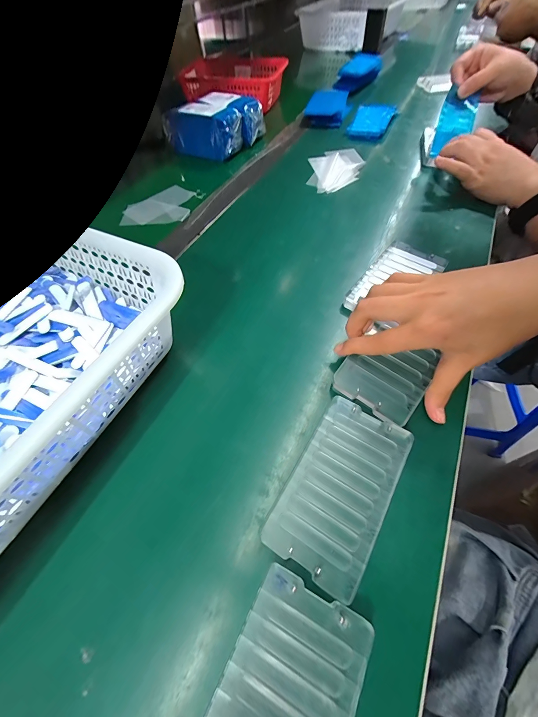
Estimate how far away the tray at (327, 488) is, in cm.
21.5
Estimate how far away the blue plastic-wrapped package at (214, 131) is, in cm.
53.9
